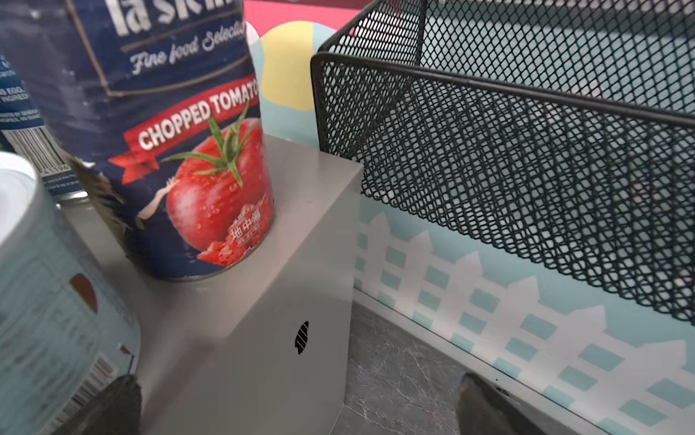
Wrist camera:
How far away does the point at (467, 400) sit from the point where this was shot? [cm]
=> 9.5
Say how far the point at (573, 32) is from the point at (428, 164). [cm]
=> 15.7
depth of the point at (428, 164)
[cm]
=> 17.1
